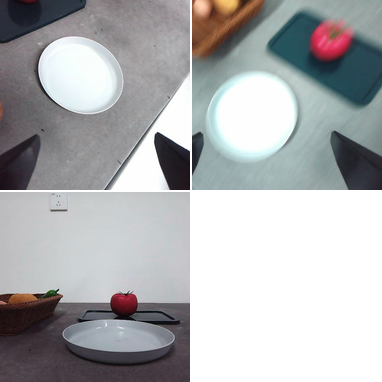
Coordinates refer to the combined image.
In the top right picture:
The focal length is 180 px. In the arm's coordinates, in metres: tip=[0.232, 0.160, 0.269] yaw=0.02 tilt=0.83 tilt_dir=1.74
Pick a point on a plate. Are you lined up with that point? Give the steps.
Plate: at (252, 115)
Going straight down, the gripper lands at: (286, 165)
Error right in the picture ≈ -0.067 m
Error up in the picture ≈ 0.098 m
Picture right, in the arm's axes = (cos(yaw), sin(yaw)) = (cos(0.02), sin(0.02)) = (1.000, 0.020)
Picture up, in the arm's axes = (-sin(yaw), cos(yaw)) = (-0.020, 1.000)
Move = error right × picture right + error up × picture up = -0.067 × (1.000, 0.020) + 0.098 × (-0.020, 1.000) = (-0.069, 0.097) m
New position = tip + move = (0.232, 0.160) + (-0.069, 0.097) = (0.163, 0.257) m
Length of the move = √((-0.069)² + 0.097²) = 0.119 m
Lined up (within 0.02 m)? 0.119 ≥ 0.02, so no
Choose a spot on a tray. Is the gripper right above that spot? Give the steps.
Tray: at (363, 67)
Going straight down, the gripper lands at: (286, 165)
Error right in the picture ≈ 0.177 m
Error up in the picture ≈ 0.201 m
Picture right, in the arm's axes = (cos(yaw), sin(yaw)) = (cos(0.02), sin(0.02)) = (1.000, 0.020)
Picture up, in the arm's axes = (-sin(yaw), cos(yaw)) = (-0.020, 1.000)
Move = error right × picture right + error up × picture up = 0.177 × (1.000, 0.020) + 0.201 × (-0.020, 1.000) = (0.173, 0.205) m
New position = tip + move = (0.232, 0.160) + (0.173, 0.205) = (0.405, 0.365) m
Length of the move = √(0.173² + 0.205²) = 0.268 m
Lined up (within 0.02 m)? 0.268 ≥ 0.02, so no
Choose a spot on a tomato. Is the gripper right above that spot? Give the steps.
Tomato: at (330, 39)
Going straight down, the gripper lands at: (286, 165)
Error right in the picture ≈ 0.102 m
Error up in the picture ≈ 0.233 m
Picture right, in the arm's axes = (cos(yaw), sin(yaw)) = (cos(0.02), sin(0.02)) = (1.000, 0.020)
Picture up, in the arm's axes = (-sin(yaw), cos(yaw)) = (-0.020, 1.000)
Move = error right × picture right + error up × picture up = 0.102 × (1.000, 0.020) + 0.233 × (-0.020, 1.000) = (0.097, 0.235) m
New position = tip + move = (0.232, 0.160) + (0.097, 0.235) = (0.329, 0.395) m
Length of the move = √(0.097² + 0.235²) = 0.254 m
Lined up (within 0.02 m)? 0.254 ≥ 0.02, so no
